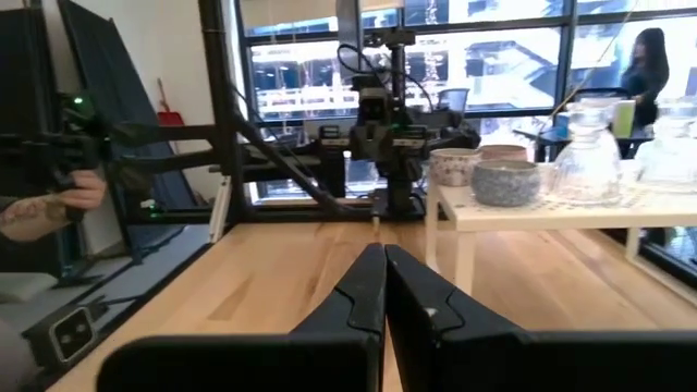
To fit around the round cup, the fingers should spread 6 cm.
